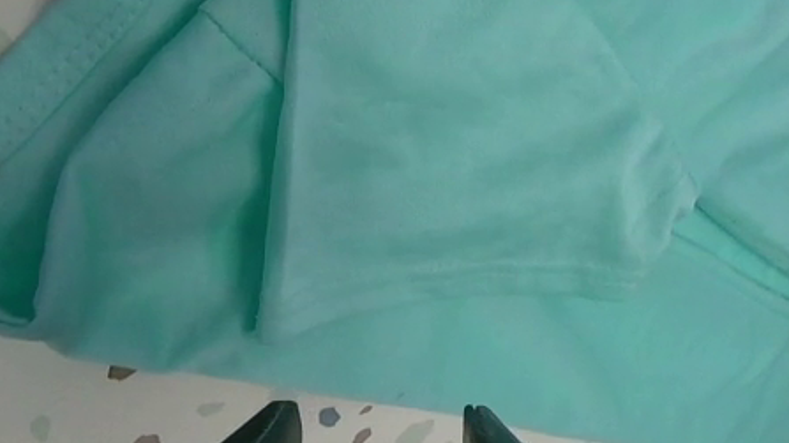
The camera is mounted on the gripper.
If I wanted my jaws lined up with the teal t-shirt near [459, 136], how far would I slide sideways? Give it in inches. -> right: 0.9
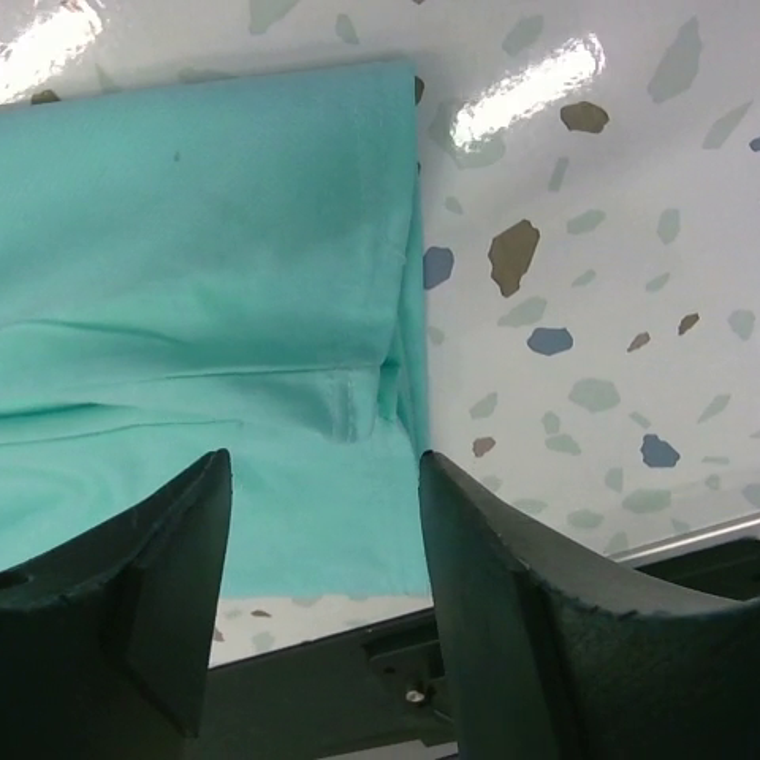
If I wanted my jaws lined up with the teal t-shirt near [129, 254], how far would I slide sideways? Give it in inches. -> left: 2.6
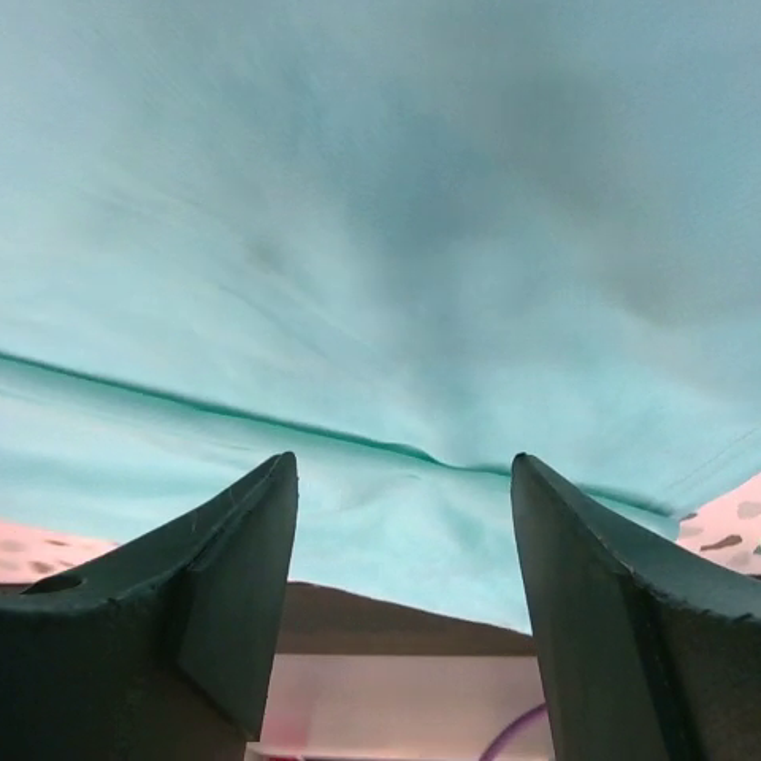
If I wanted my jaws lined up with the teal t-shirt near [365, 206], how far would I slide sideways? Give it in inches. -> left: 0.4
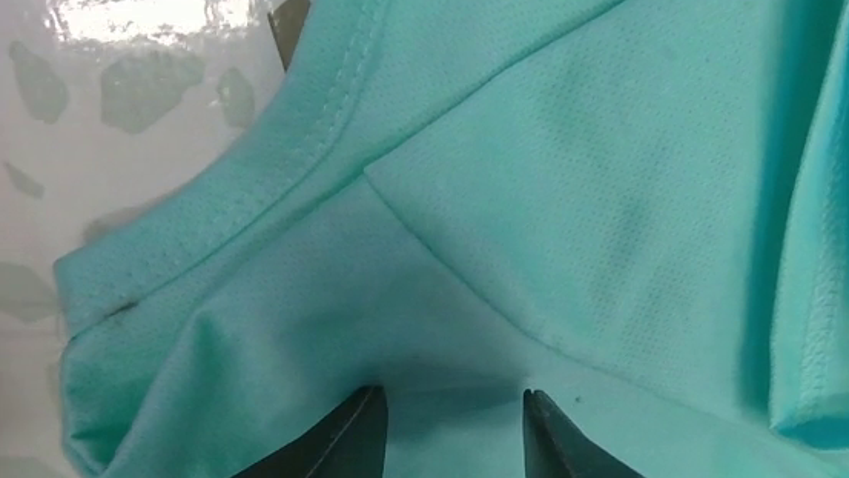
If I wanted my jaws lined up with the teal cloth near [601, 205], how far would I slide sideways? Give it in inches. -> right: 1.4
